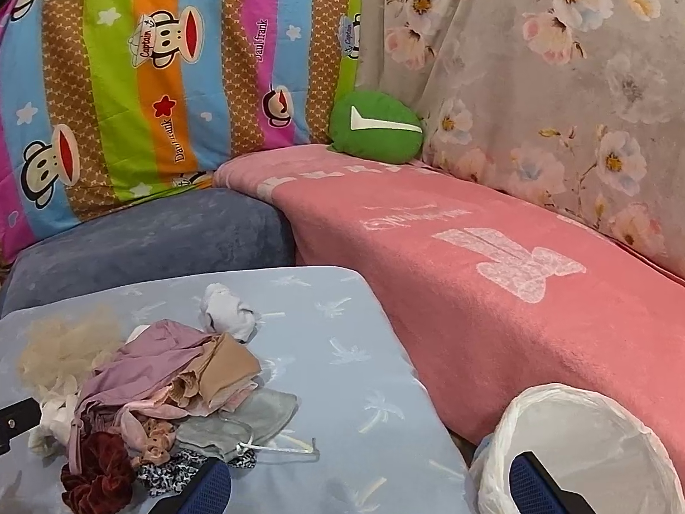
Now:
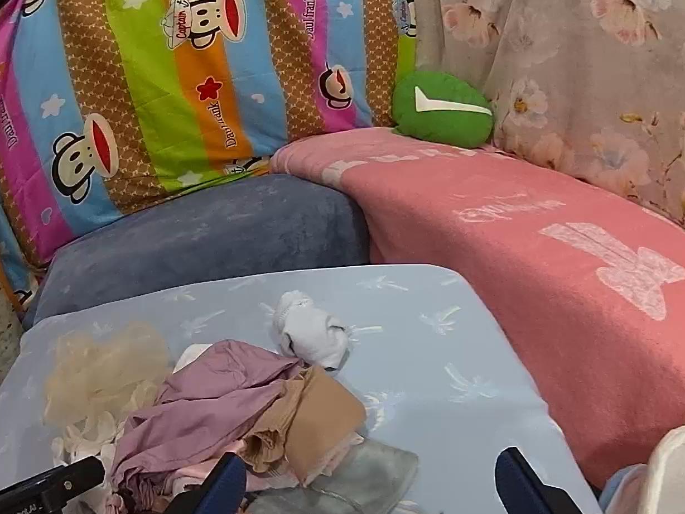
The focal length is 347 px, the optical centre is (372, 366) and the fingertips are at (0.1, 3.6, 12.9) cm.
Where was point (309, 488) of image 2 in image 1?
[216, 417]
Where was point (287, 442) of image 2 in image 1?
[200, 380]
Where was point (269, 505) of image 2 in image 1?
[187, 429]
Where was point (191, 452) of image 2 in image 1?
[134, 393]
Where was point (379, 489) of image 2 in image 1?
[267, 419]
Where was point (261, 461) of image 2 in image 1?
[184, 397]
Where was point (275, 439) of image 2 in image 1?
[193, 380]
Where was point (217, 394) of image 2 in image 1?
[155, 353]
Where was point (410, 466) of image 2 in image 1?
[291, 404]
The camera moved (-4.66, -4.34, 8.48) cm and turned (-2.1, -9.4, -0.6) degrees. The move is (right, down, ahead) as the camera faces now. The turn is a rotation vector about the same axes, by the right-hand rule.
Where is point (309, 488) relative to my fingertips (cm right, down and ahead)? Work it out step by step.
Same point in image 1: (216, 417)
Lens distortion: small
Corrected for the turn = (216, 417) rotated by (2.1, 9.4, 0.6) degrees = (280, 400)
Shift in y = 400 − 488 = -88 px
Pixels from centre = 400 − 366 = 34 px
Depth = (focal length × move down − pixels from centre × move ahead) / shift = (347 × (-4.34) − 34 × 8.48) / (-88) = (-1505.98 − 288.32) / (-88) = -1794.3 / (-88) = 20.4 cm
Right of the camera ≈ -3.9 cm
Down from the camera ≈ 7.7 cm
Offset = (right, down, depth) − fingertips = (-3.9, 7.7, 20.4) − (0.1, 3.6, 12.9) = (-4.0, 4.1, 7.5) cm
Between the fingers? no
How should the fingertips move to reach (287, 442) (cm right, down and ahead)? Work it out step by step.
Same point in image 1: (200, 380)
Lens distortion: noticeable, but triangulation still works here
Corrected for the turn = (200, 380) rotated by (2.1, 9.4, 0.6) degrees = (266, 365)
Shift in y = 365 − 442 = -77 px
Pixels from centre = 365 − 366 = -1 px
Depth = (focal length × move down − pixels from centre × move ahead) / shift = (347 × (-4.34) − (-1) × 8.48) / (-77) = (-1505.98 − (-8.48)) / (-77) = -1497.5 / (-77) = 19.4 cm
Right of the camera ≈ -5.0 cm
Down from the camera ≈ 4.4 cm
Offset = (right, down, depth) − fingertips = (-5.0, 4.4, 19.4) − (0.1, 3.6, 12.9) = (-5.1, 0.8, 6.5) cm
Between the fingers? no
